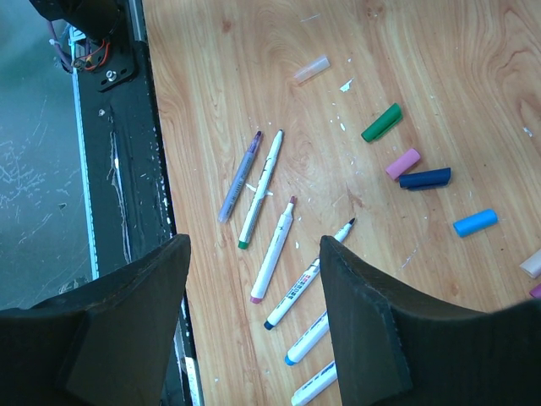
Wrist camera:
From the lens, the loose pen caps at (403, 163) is about 29.0 centimetres away.
Between the surface at (86, 84) and the surface at (346, 118), the one closer to the camera is the surface at (346, 118).
The depth of the surface at (422, 299) is 7.9 centimetres.
